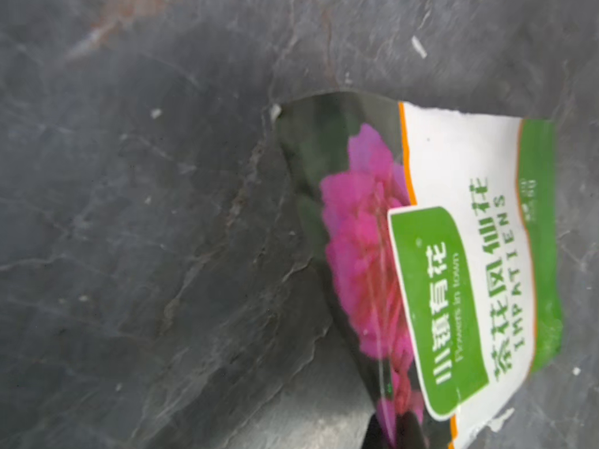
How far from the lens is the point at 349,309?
0.093m

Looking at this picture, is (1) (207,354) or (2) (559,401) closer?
(1) (207,354)

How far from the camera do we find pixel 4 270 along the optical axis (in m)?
0.109

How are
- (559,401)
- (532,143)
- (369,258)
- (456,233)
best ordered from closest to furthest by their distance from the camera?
(369,258), (456,233), (532,143), (559,401)

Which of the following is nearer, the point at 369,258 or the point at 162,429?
the point at 369,258

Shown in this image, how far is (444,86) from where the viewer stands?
0.150 m

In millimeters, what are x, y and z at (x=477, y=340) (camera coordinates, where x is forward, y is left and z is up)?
(117, -58, -35)

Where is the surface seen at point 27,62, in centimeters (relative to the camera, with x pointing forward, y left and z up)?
(11.1, 6.4, 3.8)

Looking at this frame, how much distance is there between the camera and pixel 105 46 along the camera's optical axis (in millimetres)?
116

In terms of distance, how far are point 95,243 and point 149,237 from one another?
12mm

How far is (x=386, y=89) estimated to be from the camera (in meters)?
0.142

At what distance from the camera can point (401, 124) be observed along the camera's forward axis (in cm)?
9.9

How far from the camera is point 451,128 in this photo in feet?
0.372

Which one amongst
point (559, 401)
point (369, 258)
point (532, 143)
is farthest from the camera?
point (559, 401)

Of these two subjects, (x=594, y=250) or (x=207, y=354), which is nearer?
(x=207, y=354)

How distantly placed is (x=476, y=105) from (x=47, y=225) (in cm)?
15.2

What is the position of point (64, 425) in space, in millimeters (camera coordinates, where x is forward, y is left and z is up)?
(112, 54, -45)

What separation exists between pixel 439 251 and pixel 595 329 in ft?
0.462

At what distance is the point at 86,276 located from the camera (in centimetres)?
11.3

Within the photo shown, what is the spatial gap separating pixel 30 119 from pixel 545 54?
8.11 inches

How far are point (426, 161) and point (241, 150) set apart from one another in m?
0.057

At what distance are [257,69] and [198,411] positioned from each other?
96 mm

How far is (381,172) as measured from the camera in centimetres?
9.4
